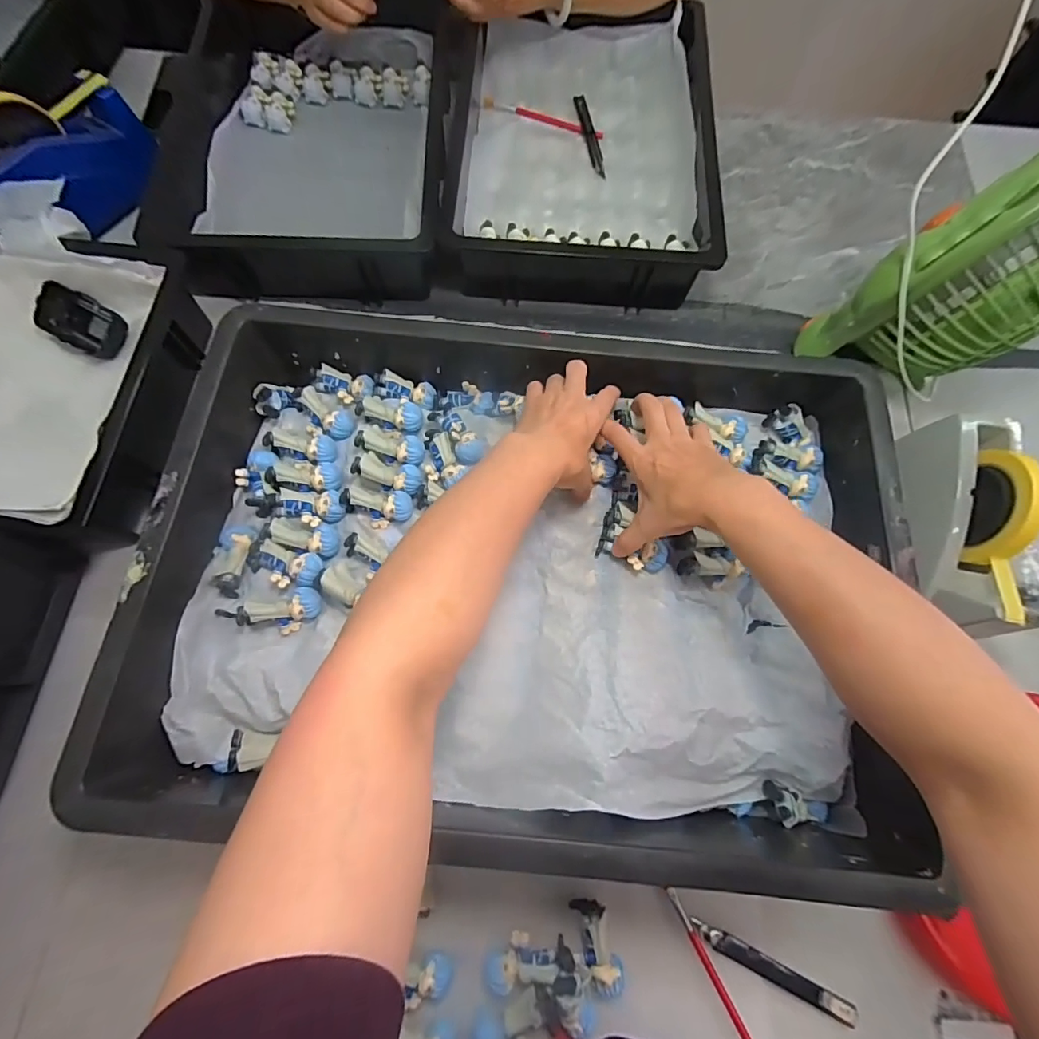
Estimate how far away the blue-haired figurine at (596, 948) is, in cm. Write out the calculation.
Edge pixels: (583, 897), (613, 997)
Actual size parallel to the image plane ≈ 8.3 cm
Size in the image = sqrt((613 - 583)^2 + (997 - 897)^2) = 104 px
Focal length ≈ 470 px
Depth = focal length * actual size / size in the image = 470 * 8.3 / 104 = 37.5 cm
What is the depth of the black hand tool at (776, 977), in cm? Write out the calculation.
Edge pixels: (691, 924), (857, 1019)
Actual size parallel to the image plane ≈ 15.6 cm
Size in the image = sqrt((857 - 691)^2 + (1019 - 924)^2) = 191 px
Depth = focal length * actual size / size in the image = 470 * 15.6 / 191 = 38.4 cm
